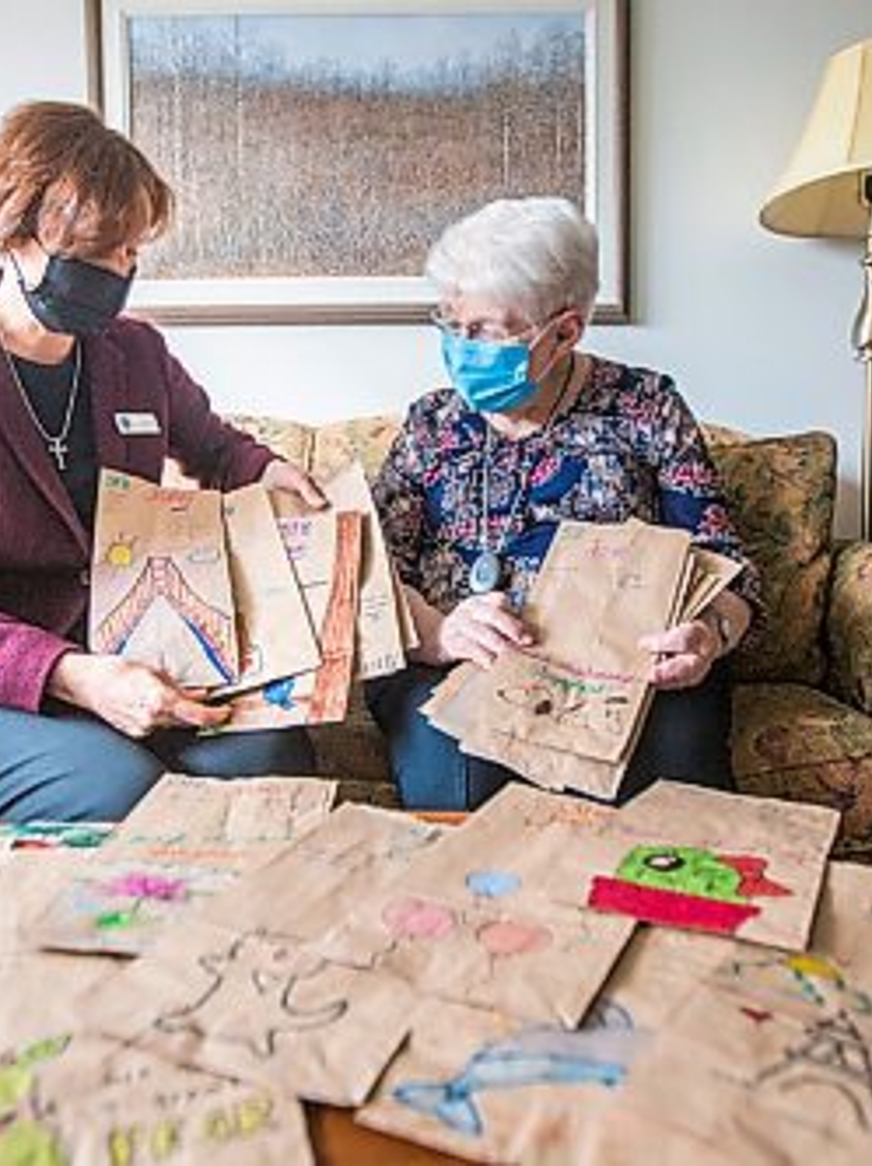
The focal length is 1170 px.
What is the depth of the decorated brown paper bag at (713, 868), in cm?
73.9
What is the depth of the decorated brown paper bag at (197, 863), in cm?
80.4
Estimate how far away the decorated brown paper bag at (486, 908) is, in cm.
66.1
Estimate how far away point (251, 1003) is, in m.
0.589
